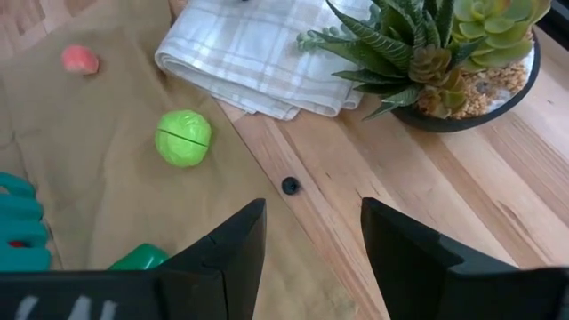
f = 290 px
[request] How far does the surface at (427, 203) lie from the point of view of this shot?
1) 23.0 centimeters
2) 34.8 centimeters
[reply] 1
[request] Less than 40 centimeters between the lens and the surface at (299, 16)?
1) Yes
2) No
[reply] 1
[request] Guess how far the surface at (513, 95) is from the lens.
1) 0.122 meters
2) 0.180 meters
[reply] 2
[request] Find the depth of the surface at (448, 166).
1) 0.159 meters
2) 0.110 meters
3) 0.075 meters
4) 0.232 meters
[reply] 4
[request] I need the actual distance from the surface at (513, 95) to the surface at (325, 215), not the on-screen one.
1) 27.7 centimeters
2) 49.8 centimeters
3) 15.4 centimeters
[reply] 3
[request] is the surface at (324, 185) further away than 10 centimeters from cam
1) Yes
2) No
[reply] 1
